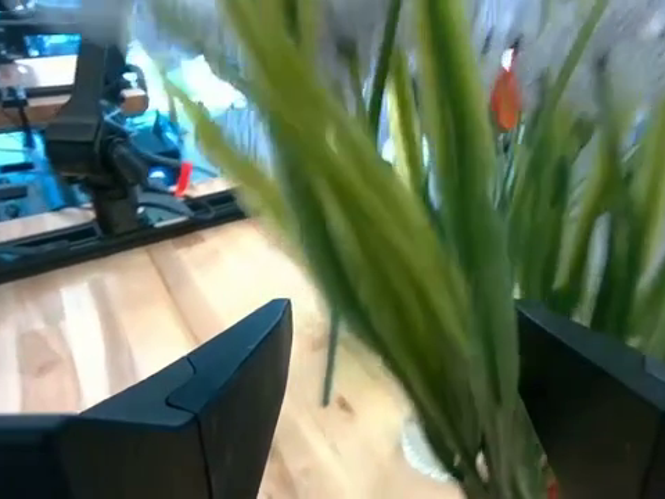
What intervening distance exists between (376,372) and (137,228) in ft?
1.265

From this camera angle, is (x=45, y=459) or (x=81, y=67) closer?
(x=45, y=459)

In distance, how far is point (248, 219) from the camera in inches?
26.27

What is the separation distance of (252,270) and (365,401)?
23.7 cm

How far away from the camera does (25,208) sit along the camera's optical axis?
8.764 feet

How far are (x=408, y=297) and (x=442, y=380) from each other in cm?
2.1

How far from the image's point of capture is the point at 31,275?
55.3 centimetres

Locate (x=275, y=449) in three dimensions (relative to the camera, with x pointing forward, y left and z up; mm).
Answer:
(333, 41, -146)

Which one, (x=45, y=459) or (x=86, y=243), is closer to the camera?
(x=45, y=459)

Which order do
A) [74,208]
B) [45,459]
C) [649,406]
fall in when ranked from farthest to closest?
[74,208] > [649,406] > [45,459]

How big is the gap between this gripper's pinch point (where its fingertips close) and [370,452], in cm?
25.3

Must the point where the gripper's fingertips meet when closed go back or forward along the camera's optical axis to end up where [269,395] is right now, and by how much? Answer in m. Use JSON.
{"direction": "back", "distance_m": 0.020}

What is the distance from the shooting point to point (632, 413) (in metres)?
0.063

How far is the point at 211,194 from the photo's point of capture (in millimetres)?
692

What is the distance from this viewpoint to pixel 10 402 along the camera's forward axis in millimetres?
385

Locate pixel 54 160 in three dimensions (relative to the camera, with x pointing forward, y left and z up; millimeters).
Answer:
(538, 317, 102)

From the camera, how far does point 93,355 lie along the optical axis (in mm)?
429

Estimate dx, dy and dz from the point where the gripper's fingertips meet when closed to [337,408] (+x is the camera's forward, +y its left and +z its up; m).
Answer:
(0.254, 0.015, -0.109)

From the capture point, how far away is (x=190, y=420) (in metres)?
0.057

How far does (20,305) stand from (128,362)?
177mm

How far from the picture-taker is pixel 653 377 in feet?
0.212

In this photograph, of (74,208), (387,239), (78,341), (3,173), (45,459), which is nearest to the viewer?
(45,459)

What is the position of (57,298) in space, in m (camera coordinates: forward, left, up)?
(0.512, 0.297, -0.053)

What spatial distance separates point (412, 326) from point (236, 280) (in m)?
0.456

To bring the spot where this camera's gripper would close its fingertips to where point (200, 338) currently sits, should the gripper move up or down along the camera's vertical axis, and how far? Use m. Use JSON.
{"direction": "down", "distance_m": 0.068}
